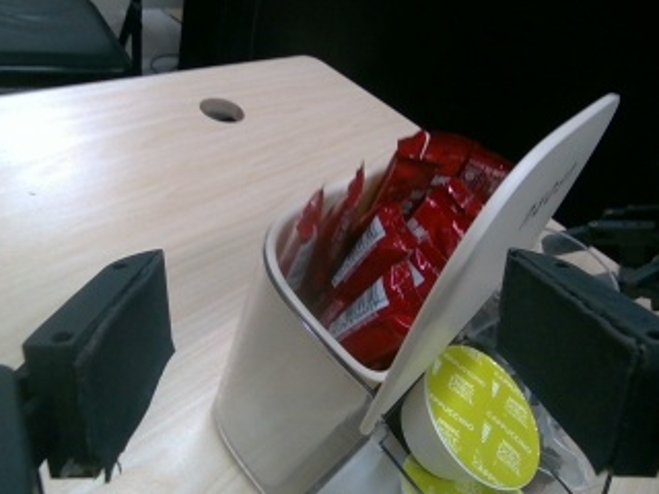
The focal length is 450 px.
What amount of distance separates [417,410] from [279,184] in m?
0.29

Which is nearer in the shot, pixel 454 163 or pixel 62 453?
pixel 62 453

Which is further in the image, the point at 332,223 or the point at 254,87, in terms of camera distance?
the point at 254,87

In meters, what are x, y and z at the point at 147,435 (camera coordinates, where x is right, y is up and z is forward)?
(-0.097, -0.101, 0.229)

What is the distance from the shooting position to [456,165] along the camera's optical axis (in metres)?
0.24

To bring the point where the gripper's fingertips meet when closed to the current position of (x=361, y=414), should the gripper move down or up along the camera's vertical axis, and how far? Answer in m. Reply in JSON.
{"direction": "down", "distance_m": 0.048}

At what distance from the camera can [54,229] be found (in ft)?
0.96

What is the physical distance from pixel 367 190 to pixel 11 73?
903mm

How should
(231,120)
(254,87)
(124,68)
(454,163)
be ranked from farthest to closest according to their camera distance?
(124,68) > (254,87) > (231,120) > (454,163)

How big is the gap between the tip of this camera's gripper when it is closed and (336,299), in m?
0.08

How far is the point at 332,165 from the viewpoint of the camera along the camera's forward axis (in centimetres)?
47.8

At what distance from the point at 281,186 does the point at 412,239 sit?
27.2cm

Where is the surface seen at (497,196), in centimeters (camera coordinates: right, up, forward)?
(4.3, 1.3, 11.8)

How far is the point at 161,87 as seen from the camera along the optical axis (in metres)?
0.47

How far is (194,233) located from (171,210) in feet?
0.10

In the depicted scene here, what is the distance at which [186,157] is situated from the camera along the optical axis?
1.311 feet

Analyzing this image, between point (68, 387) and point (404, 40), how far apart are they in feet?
3.42

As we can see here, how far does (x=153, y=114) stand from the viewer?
0.43 metres

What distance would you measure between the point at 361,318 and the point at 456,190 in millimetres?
91

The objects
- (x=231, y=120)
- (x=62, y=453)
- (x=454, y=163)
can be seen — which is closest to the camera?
(x=62, y=453)

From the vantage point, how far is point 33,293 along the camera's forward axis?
0.843 ft

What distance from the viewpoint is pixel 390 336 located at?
6.21 inches

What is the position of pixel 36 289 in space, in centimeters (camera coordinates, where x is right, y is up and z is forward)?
(-18.2, -2.6, 25.9)

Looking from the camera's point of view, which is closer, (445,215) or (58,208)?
(445,215)

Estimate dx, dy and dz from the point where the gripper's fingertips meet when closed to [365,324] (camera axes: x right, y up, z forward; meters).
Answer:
(0.013, -0.022, 0.051)

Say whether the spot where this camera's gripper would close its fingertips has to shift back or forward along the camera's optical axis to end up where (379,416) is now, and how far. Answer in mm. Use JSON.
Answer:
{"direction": "forward", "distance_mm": 27}

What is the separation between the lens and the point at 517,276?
91 millimetres
